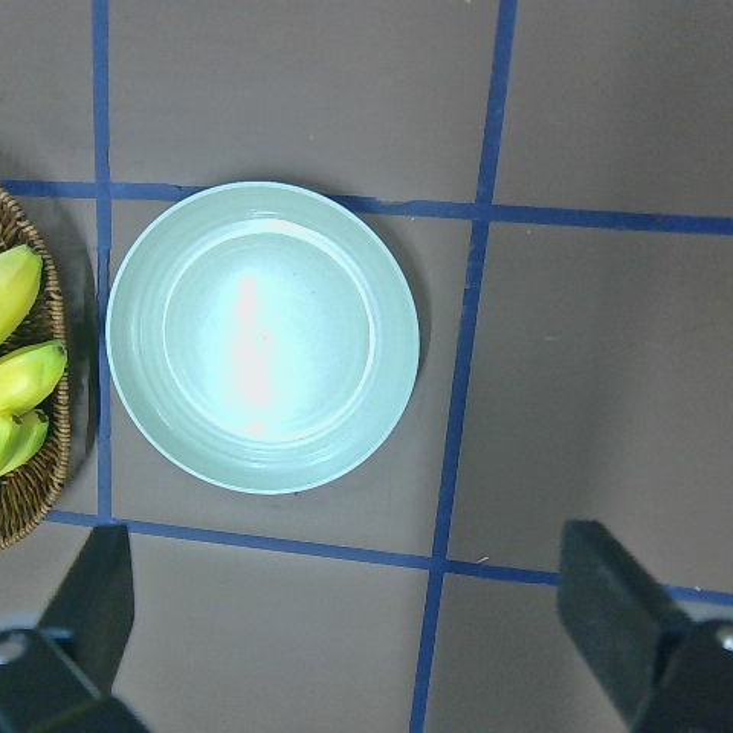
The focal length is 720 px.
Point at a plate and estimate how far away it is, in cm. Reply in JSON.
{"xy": [261, 335], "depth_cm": 45.7}
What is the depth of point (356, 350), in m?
0.448
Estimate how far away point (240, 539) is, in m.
0.503
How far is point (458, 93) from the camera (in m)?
0.411
